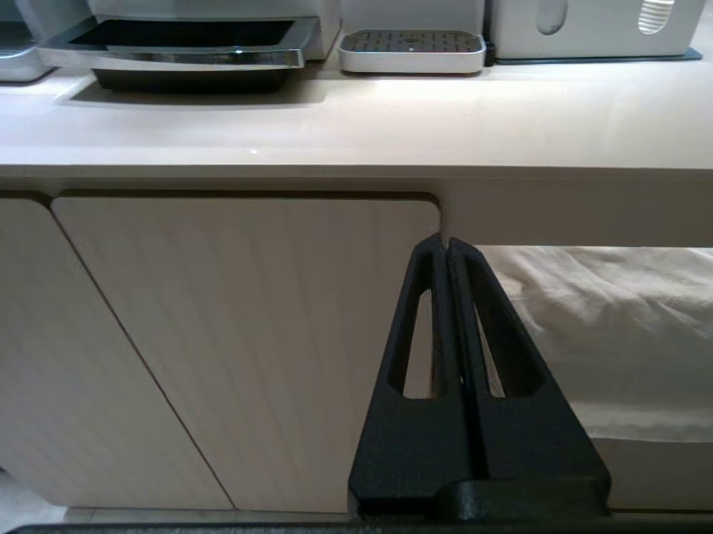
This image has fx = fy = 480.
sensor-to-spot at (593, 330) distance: 75.6 cm
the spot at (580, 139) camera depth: 48.0 cm
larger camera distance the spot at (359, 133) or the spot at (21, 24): the spot at (21, 24)
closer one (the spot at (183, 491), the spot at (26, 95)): the spot at (26, 95)
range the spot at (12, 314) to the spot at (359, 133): 51.6 cm
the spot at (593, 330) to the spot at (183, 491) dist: 87.3 cm
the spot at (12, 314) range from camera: 66.9 cm
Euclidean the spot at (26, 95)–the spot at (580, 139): 65.5 cm
